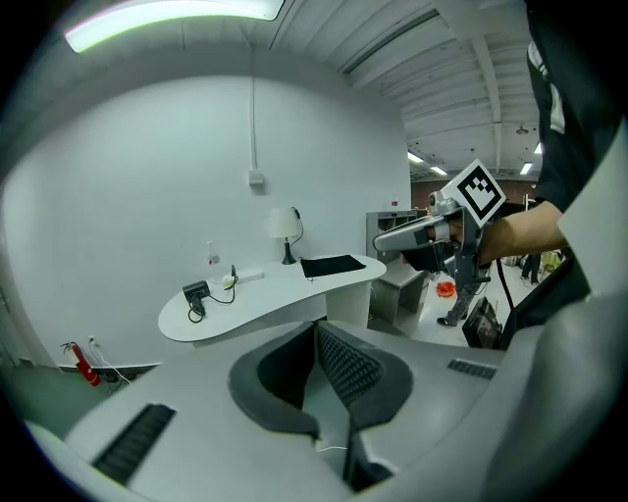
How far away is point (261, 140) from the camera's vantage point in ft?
2.662

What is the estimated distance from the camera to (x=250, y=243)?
3.067 feet

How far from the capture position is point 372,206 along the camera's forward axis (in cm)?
138.8

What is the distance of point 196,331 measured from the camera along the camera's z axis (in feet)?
1.256

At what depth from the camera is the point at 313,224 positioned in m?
1.123

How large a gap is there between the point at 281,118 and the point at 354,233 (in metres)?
1.119

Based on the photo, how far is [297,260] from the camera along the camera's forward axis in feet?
3.352

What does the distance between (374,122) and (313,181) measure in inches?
42.35

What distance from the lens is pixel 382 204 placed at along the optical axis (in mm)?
1459

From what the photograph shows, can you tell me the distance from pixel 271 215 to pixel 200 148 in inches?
24.40

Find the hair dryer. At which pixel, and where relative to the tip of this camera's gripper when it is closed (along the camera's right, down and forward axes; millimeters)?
(196, 291), offset (-538, 130, 445)

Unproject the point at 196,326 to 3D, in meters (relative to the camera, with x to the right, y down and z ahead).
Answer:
(-0.415, 0.265, 0.410)

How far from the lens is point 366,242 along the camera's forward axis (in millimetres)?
1453

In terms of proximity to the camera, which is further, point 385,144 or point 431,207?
point 385,144

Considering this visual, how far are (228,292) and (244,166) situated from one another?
75.8 cm

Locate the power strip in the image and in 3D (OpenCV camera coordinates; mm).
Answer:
(244, 278), at (-365, 146, 732)

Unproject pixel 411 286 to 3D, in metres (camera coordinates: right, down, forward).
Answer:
(1.240, 0.452, 1.658)

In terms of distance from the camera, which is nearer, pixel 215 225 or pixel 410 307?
pixel 215 225
